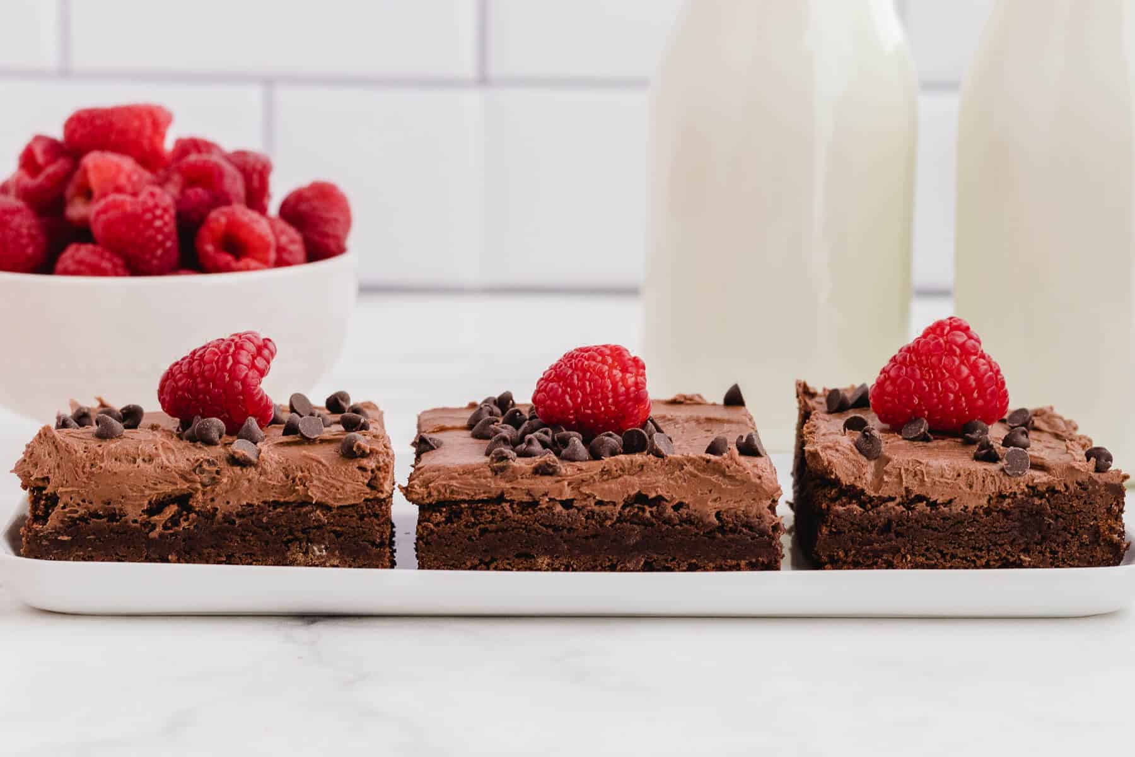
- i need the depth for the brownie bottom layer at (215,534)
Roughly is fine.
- 35 cm
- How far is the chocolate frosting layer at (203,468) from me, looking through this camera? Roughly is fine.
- 34 cm
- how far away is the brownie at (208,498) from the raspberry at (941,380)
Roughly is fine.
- 13 cm
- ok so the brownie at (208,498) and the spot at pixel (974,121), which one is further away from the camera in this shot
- The spot at pixel (974,121)
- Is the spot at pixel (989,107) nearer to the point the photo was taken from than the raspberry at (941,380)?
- No
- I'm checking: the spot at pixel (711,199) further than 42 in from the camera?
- No
